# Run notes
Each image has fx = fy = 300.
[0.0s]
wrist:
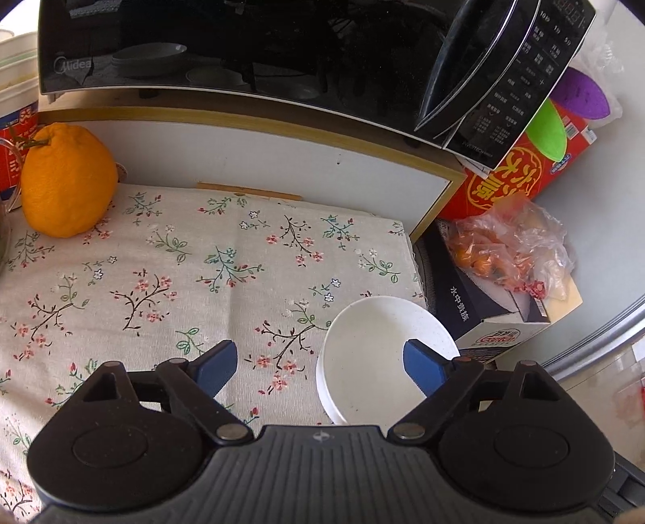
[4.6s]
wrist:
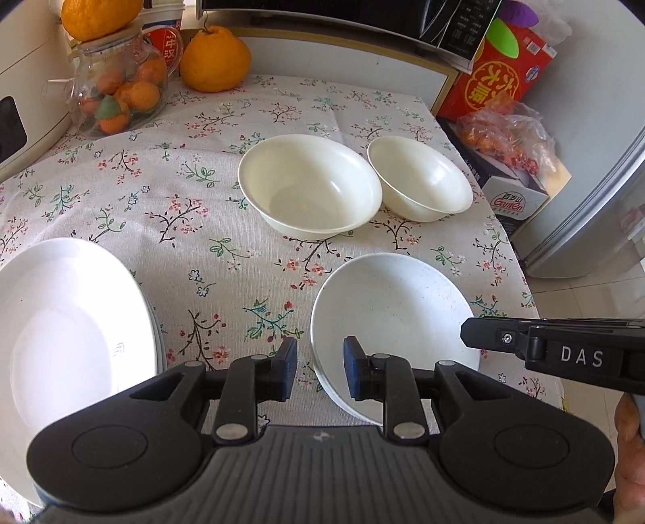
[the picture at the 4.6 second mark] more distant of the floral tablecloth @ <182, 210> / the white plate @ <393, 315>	The floral tablecloth.
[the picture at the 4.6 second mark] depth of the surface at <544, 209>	63 centimetres.
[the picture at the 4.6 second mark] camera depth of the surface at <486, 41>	42 centimetres.
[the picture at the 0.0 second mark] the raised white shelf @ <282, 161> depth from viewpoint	29 centimetres.
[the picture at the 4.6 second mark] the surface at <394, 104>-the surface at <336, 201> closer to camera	The surface at <336, 201>.
